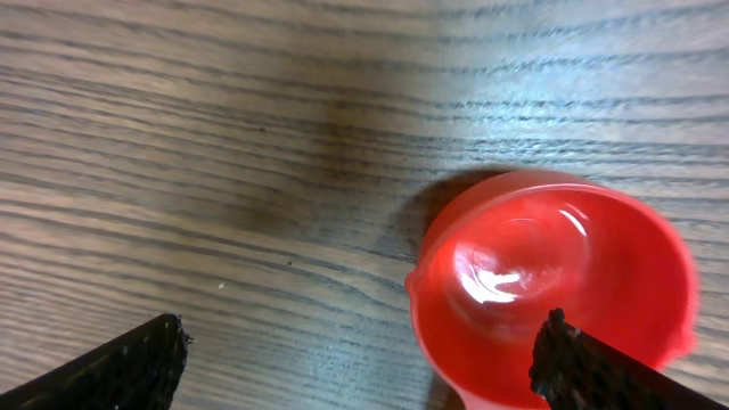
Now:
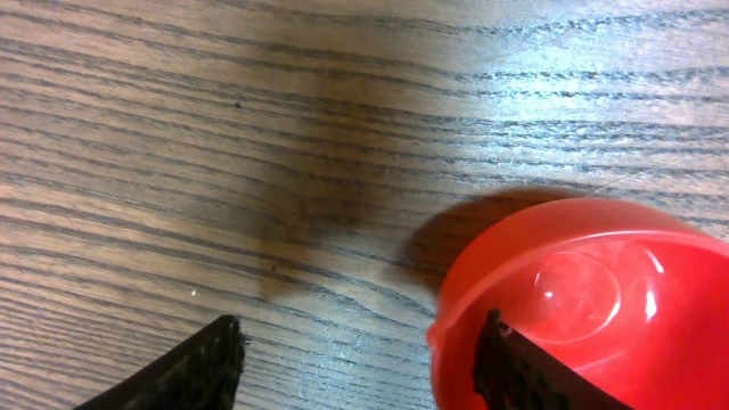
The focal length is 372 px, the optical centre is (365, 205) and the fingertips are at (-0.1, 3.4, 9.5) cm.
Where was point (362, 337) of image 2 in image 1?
[364, 321]
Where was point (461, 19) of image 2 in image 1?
[439, 62]
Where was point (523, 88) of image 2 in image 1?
[489, 114]
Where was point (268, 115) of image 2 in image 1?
[286, 137]
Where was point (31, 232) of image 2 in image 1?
[84, 236]
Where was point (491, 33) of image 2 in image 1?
[462, 72]
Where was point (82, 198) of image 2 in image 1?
[129, 207]
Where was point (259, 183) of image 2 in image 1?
[278, 192]
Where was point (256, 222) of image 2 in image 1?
[276, 225]
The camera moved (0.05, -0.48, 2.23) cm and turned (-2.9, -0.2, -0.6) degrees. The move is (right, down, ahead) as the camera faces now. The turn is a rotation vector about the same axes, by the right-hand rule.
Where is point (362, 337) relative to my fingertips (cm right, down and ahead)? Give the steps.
Match in image 1: (364, 321)
Lens distortion: small
Corrected for the turn = (364, 321) rotated by (2.9, 0.2, 0.6) degrees = (364, 301)
Shift in y = 301 - 337 = -36 px
Pixels from centre = 301 - 205 = 96 px
Depth = (focal length · move down - pixels from centre · move ahead) / shift = (372 · (-0.48) - 96 · 2.23) / (-36) = (-178.56 - 214.08) / (-36) = -392.64 / (-36) = 10.9 cm
Right of the camera = (x - centre x) · depth / focal length = (362 - 365) · 10.9 / 372 = -0.1 cm
Down from the camera = (y - centre y) · depth / focal length = (337 - 205) · 10.9 / 372 = 3.9 cm
Offset = (right, down, depth) - fingertips = (-0.1, 3.9, 10.9) - (-0.1, 3.4, 9.5) = (0.0, 0.5, 1.4) cm
Is that point where the fingertips would close? maybe
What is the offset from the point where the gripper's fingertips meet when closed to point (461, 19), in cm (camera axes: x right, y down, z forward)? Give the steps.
Match in image 1: (439, 62)
Lens distortion: small
Corrected for the turn = (439, 62) rotated by (2.9, 0.2, 0.6) degrees = (444, 41)
Shift in y = 41 - 19 = 22 px
Pixels from centre = 41 - 205 = -164 px
Depth = (focal length · move down - pixels from centre · move ahead) / shift = (372 · (-0.48) - (-164) · 2.23) / 22 = (-178.56 - (-365.72)) / 22 = 187.16 / 22 = 8.5 cm
Right of the camera = (x - centre x) · depth / focal length = (461 - 365) · 8.5 / 372 = 2.2 cm
Down from the camera = (y - centre y) · depth / focal length = (19 - 205) · 8.5 / 372 = -4.2 cm
Offset = (right, down, depth) - fingertips = (2.2, -4.2, 8.5) - (-0.1, 3.4, 9.5) = (2.3, -7.6, -1.0) cm
Is that point where the fingertips would close? no
